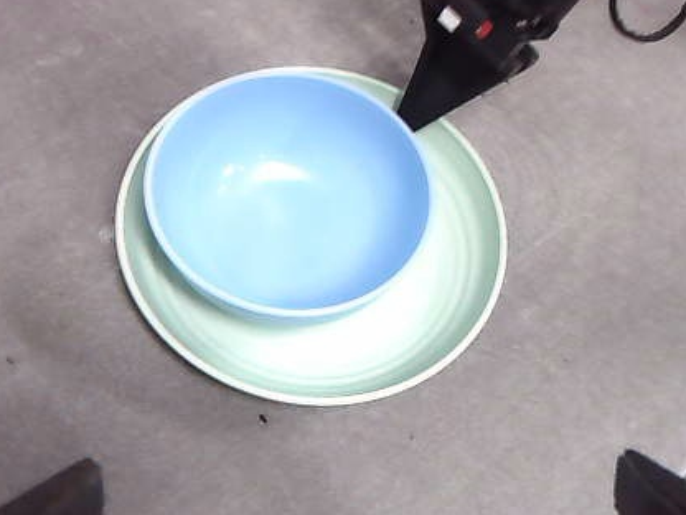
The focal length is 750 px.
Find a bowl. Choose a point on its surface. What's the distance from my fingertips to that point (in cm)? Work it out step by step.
Where the fingertips would meet: at (367, 476), depth: about 12.3 cm
Bowl: at (289, 187), depth: about 42.8 cm
Forward = object depth - fingertip depth = 42.8 - 12.3 = 30.5 cm
Right of the fingertips: about -4.3 cm
Down from the fingertips: about -9.2 cm
Total distance = sqrt(forward^2 + right^2 + down^2) = sqrt(30.5^2 + (-4.3)^2 + (-9.2)^2) = 32.1 cm
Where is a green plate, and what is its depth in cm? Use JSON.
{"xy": [361, 357], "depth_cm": 39.1}
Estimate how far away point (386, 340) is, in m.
0.399
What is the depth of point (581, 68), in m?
0.541
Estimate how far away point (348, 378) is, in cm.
38.3
